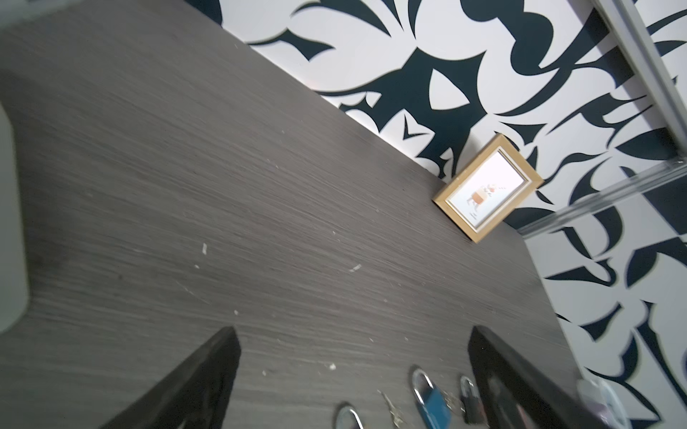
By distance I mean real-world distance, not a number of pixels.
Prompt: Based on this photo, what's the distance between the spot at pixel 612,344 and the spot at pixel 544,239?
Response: Around 0.306 metres.

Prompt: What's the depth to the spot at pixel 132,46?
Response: Around 0.308 metres.

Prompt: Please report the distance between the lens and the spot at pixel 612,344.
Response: Around 0.603 metres.

